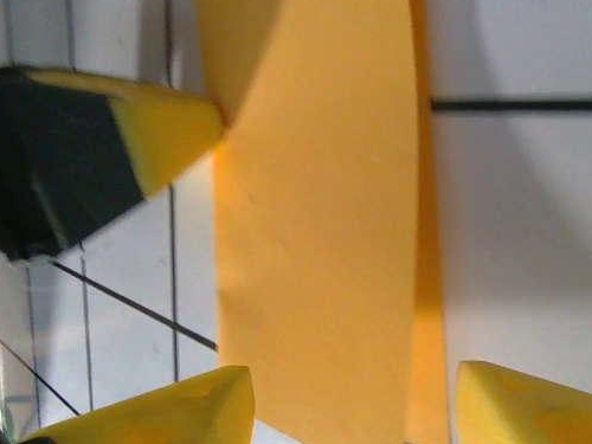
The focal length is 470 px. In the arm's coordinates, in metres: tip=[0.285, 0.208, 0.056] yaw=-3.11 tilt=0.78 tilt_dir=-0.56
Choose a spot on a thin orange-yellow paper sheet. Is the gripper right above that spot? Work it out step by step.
Thin orange-yellow paper sheet: pixel (316, 83)
Spot straight below the gripper: (454, 333)
Gap right in the image ≈ -0.044 m
Gap up in the image ≈ 0.072 m
Image right, in the arm's axes = (cos(yaw), sin(yaw)) = (cos(-3.11), sin(-3.11)) = (-1.000, -0.032)
Image up, in the arm's axes = (-sin(yaw), cos(yaw)) = (0.032, -1.000)
Move = gap right × image right + gap up × image up = -0.044 × (-1.000, -0.032) + 0.072 × (0.032, -1.000) = (0.046, -0.071) m
Target = tip + move = (0.285, 0.208) + (0.046, -0.071) = (0.331, 0.137) m
Length of the move = √(0.046² + (-0.071)²) = 0.085 m
Lined up (within 0.02 m)? 0.085 ≥ 0.02, so no
